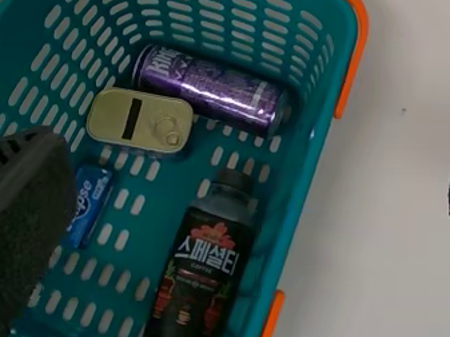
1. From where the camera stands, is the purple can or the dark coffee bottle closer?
the dark coffee bottle
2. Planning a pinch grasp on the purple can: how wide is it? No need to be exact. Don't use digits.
five centimetres
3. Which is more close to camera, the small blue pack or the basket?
the basket
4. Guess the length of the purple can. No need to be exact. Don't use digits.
fifteen centimetres
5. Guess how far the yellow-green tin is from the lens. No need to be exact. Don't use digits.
fifty-one centimetres
